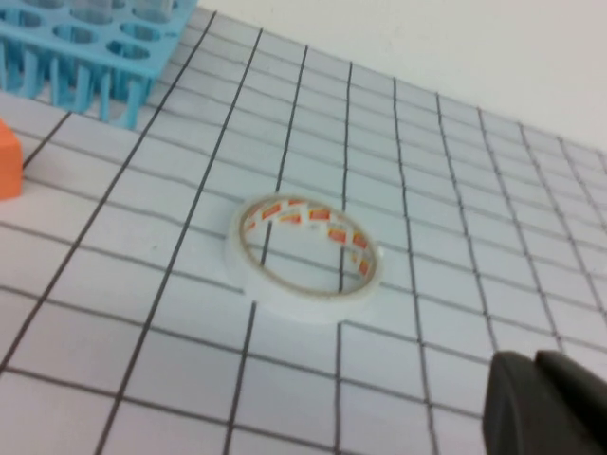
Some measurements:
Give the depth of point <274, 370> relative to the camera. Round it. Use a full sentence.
The distance between the lens and point <274, 370> is 10 in.

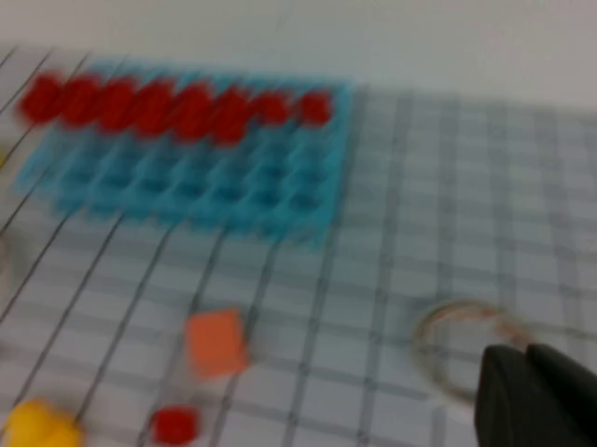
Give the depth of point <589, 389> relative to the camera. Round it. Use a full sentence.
The distance between the lens and point <589, 389> is 4 in.

